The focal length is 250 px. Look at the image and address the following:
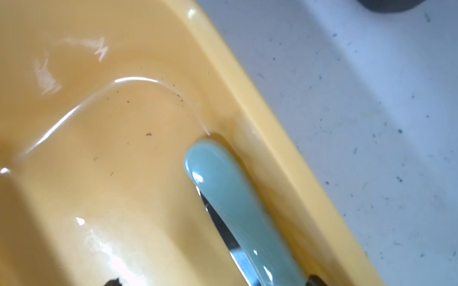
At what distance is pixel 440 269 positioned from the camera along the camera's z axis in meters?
0.124

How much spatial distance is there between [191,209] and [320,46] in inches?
3.87

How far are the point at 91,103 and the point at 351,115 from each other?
0.434ft

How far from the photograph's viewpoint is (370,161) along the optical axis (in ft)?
0.413

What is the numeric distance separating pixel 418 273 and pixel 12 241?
0.680 ft

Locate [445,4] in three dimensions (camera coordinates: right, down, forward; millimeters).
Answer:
(101, -60, 127)

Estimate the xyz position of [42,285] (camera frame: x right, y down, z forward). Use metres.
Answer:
(-0.101, 0.072, 0.124)

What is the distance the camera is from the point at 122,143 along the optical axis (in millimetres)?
127

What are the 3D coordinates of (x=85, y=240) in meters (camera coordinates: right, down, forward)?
(-0.076, 0.048, 0.125)

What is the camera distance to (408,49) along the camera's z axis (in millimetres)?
127

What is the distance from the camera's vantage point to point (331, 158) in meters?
0.126

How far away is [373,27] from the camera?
12.8cm

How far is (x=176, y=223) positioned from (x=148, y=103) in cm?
5.9

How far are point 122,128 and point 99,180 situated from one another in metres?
0.028

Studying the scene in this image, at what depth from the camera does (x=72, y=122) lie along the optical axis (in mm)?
127

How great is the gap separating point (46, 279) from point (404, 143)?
0.193m

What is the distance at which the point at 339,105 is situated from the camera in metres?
0.127

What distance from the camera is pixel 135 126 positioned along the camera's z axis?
127 millimetres
